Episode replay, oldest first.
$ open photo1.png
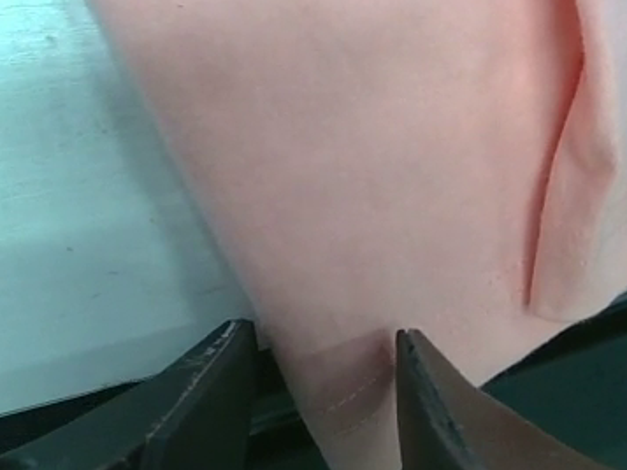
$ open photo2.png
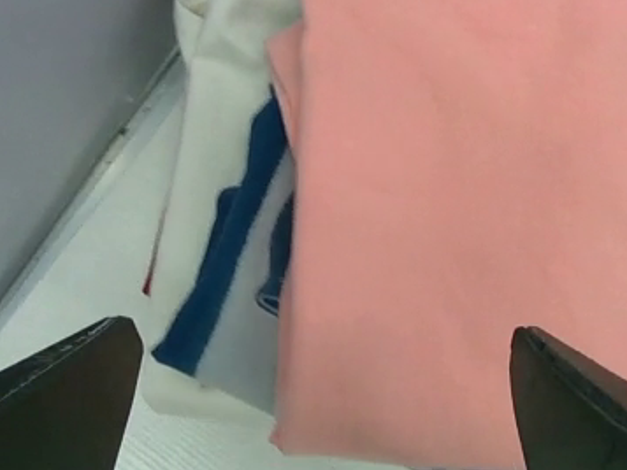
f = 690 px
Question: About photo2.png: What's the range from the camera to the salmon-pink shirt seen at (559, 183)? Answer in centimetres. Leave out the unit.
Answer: 26.3

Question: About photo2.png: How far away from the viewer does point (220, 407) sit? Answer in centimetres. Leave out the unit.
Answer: 31.5

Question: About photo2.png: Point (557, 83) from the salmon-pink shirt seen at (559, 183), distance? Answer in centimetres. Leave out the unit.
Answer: 3.9

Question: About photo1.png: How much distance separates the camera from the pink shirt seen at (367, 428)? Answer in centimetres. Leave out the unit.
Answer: 16.0

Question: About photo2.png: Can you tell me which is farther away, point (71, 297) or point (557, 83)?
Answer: point (71, 297)

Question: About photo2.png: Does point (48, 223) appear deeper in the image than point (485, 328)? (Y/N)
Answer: Y

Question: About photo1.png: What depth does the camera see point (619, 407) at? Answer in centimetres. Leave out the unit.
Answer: 20.5

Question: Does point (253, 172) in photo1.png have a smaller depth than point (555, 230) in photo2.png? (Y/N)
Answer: Y

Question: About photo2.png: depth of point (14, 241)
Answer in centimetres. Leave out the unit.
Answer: 37.8

